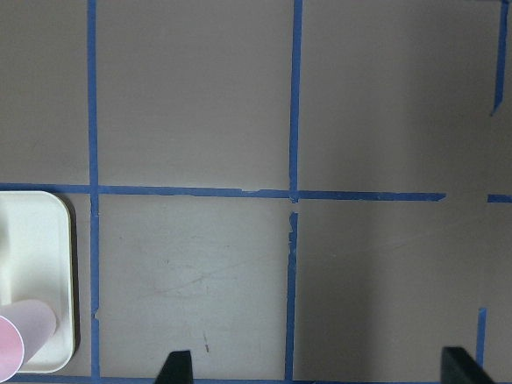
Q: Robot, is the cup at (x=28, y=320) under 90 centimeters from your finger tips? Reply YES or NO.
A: YES
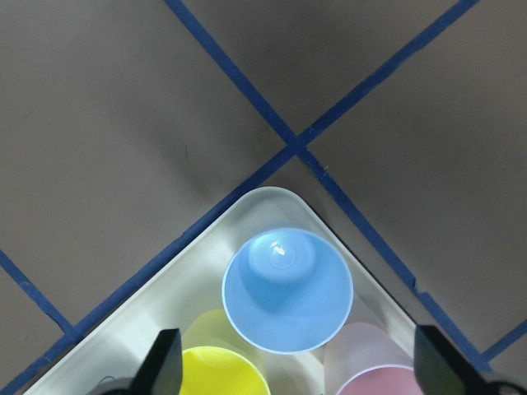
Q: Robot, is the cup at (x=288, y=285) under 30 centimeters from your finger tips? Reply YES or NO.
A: YES
